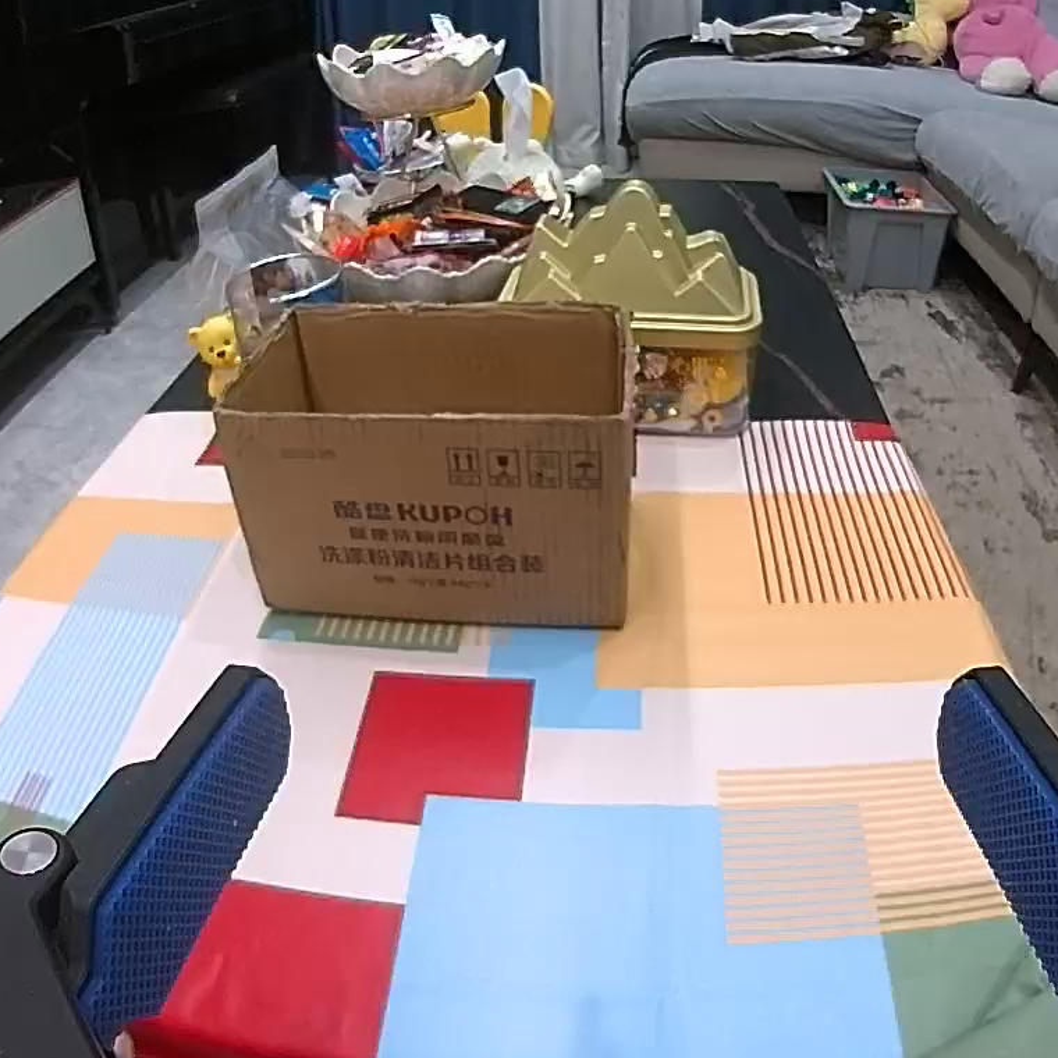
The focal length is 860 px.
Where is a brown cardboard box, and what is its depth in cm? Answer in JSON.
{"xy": [419, 461], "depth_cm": 44.6}
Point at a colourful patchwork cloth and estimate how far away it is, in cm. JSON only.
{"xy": [628, 951], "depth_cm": 33.5}
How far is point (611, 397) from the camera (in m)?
0.585
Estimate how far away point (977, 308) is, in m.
1.841
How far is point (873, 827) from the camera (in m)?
0.389
